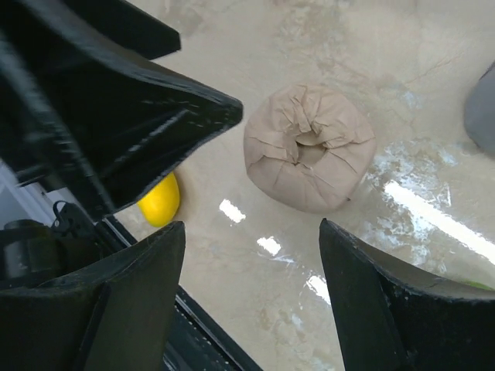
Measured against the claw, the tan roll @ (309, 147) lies right.
